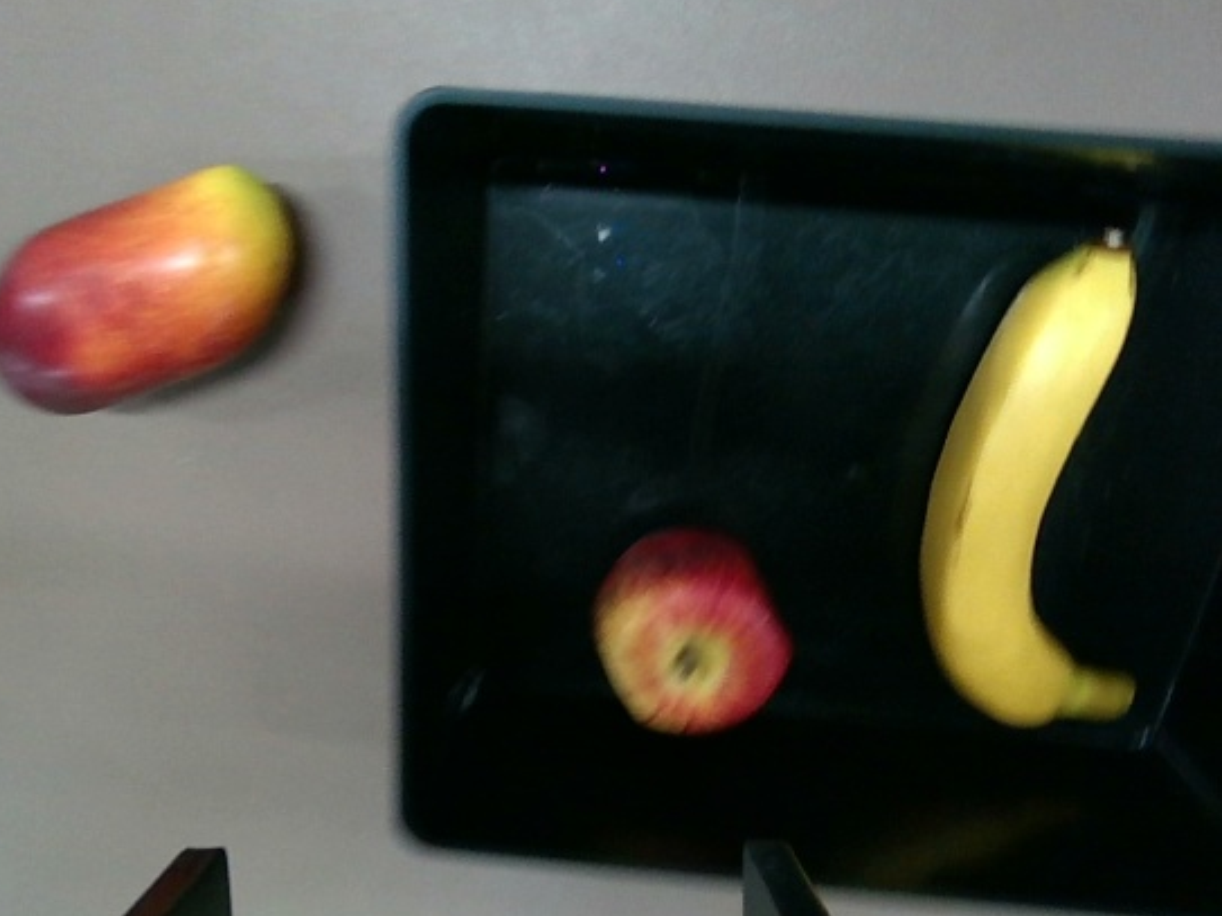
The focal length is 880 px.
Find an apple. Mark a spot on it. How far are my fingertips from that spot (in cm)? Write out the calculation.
Where the fingertips would meet: pixel (492, 864), depth ≈ 16.4 cm
Apple: pixel (692, 629), depth ≈ 30.7 cm
Ahead = object depth − fingertip depth = 30.7 − 16.4 = 14.3 cm
Right of the fingertips ≈ 6.1 cm
Down from the fingertips ≈ -2.9 cm
Straight-line distance = √(ahead² + right² + down²) = √(14.3² + 6.1² + (-2.9)²) = 15.8 cm
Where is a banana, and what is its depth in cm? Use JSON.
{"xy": [1013, 514], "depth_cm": 31.4}
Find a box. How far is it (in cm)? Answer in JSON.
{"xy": [721, 322], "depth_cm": 33.0}
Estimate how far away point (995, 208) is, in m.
0.309
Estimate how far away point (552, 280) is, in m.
0.329
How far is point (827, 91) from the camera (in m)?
0.301
